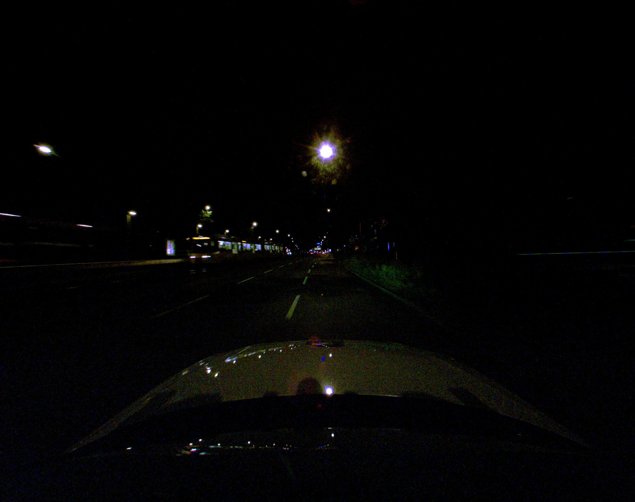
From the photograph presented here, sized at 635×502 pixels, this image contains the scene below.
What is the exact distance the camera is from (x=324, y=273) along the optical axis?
1633 centimetres

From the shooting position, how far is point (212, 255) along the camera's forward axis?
2569cm

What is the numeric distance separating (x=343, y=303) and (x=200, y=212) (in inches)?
1945

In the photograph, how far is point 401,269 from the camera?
11.2 meters

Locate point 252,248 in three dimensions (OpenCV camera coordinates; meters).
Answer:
(-11.23, -0.10, 38.40)

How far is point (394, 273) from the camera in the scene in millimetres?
10568

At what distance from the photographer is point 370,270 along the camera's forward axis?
1348 cm

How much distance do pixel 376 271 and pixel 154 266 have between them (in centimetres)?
2032

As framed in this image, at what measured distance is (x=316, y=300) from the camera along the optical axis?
748cm

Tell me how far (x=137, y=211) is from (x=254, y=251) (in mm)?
17584

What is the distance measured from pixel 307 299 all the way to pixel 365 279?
17.8 feet

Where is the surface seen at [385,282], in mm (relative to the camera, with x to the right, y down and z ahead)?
(2638, 1326, 9838)

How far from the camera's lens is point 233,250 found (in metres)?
30.7

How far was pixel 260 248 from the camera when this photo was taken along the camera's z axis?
43.7 metres

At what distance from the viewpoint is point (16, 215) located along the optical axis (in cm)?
1206

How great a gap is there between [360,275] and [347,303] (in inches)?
281

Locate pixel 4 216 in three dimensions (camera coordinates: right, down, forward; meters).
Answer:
(-16.23, -1.67, 12.14)
